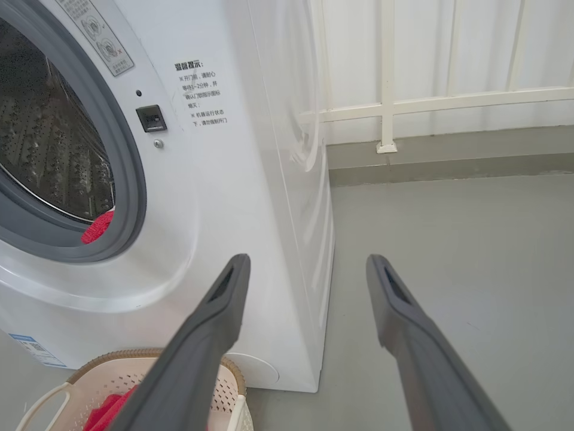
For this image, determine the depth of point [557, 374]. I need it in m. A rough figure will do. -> 0.44m.
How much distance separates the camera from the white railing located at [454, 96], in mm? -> 1066mm.
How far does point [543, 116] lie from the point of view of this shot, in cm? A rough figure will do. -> 110cm.
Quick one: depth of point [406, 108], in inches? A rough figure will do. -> 43in.
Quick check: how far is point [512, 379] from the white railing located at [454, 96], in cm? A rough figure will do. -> 96cm.
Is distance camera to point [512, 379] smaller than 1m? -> Yes.
